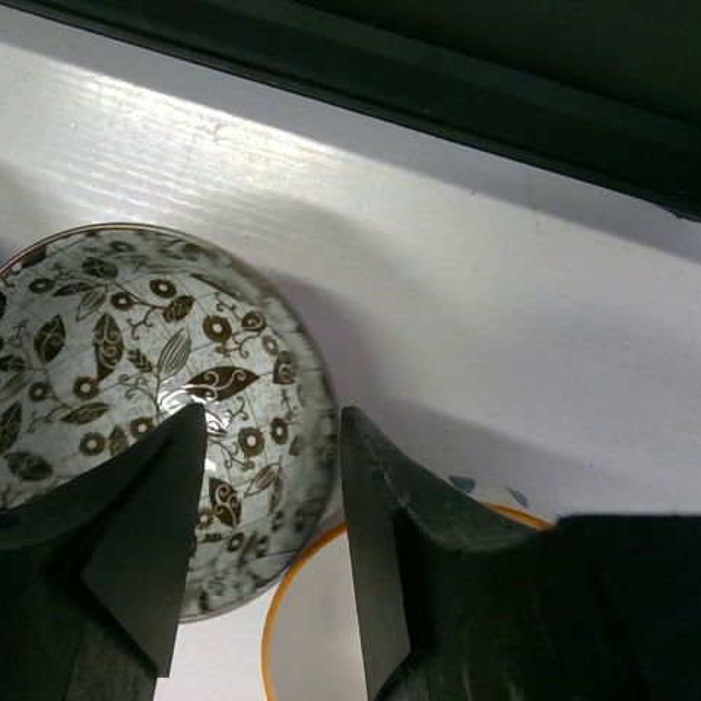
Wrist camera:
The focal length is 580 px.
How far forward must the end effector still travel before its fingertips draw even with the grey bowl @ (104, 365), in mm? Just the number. 42
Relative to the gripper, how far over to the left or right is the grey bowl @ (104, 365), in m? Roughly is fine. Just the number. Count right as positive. -0.06
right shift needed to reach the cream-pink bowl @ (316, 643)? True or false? True
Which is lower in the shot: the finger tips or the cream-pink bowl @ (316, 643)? The cream-pink bowl @ (316, 643)
